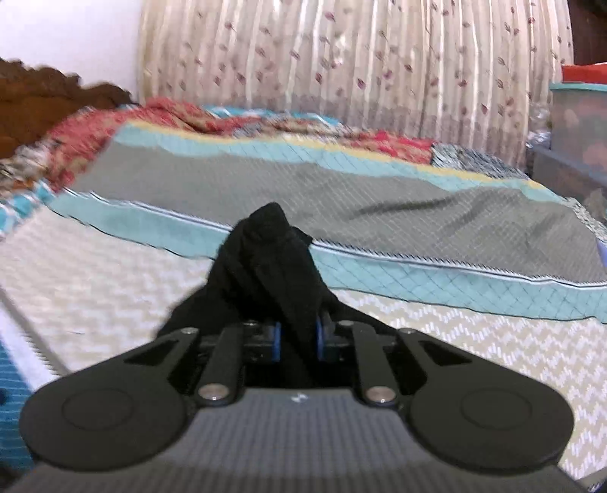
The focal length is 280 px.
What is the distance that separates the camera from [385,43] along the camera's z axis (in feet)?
2.961

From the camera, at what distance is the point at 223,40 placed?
108.4cm

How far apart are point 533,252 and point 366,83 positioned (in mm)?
956

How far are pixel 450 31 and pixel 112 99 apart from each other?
1.550 meters

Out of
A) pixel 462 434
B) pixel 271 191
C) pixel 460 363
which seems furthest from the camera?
pixel 271 191

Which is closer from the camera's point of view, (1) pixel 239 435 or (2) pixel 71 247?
(1) pixel 239 435

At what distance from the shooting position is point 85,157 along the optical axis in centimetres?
71.8

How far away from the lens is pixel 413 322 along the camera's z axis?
12.22 inches

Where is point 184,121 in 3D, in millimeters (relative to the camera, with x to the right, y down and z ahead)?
(-452, -487, 993)

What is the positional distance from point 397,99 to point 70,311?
124.0 centimetres

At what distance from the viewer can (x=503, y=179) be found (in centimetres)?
49.4

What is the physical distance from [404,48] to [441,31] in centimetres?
18.4

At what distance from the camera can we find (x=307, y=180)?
58.0 cm

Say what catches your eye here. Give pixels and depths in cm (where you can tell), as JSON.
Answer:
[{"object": "wooden headboard", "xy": [46, 106]}, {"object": "curtain", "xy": [360, 57], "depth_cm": 96.8}, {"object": "pants", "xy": [269, 262]}]

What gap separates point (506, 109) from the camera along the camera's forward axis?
0.840 meters

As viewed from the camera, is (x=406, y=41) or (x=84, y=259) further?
(x=406, y=41)

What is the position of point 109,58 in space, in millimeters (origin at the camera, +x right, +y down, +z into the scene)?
(-927, -910, 929)

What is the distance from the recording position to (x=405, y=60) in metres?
0.912
